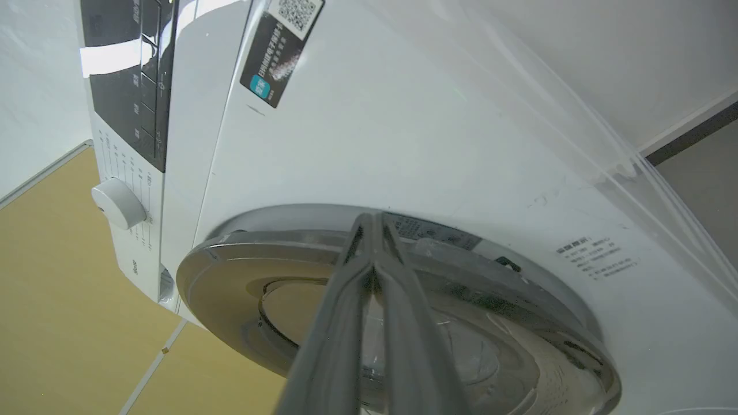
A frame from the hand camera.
Input: How wide must the gripper open to fit around the white knob?
Output: 4.2 centimetres.
Input: real length of the white knob?
Output: 6.3 centimetres.
